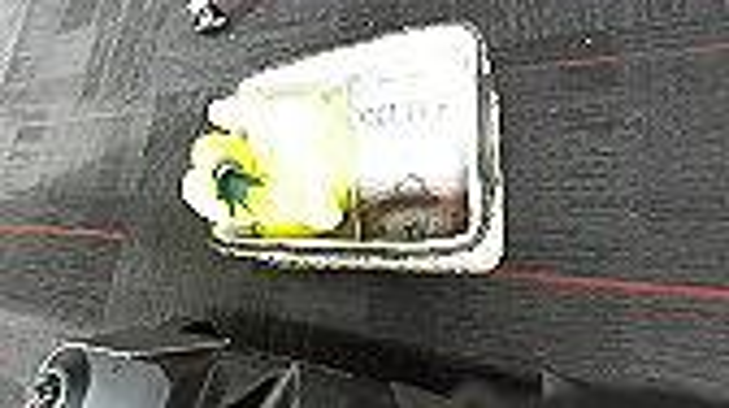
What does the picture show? A light-coloured container holding a yellow soft-looking object and a book-like item with a pale and brown cover sits on a dark floor with red lines.
What's nearer the camera in this picture, the basket seen at (x=357, y=253) or the spot at pixel (x=375, y=236)? The basket seen at (x=357, y=253).
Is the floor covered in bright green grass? No, the floor is dark grey with thin red lines.
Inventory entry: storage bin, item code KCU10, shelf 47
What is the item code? KCU10
i need the depth for the spot at pixel (x=713, y=84)
Answer in centimeters. 49.7 cm.
Which one is deeper in the image, the spot at pixel (x=240, y=236) or the spot at pixel (x=175, y=28)? The spot at pixel (x=175, y=28).
Say the depth of the floor seen at (x=609, y=162). Answer in centimeters. 52.4 cm.
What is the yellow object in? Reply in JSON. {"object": "yellow object", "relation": "in", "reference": "light-coloured container"}
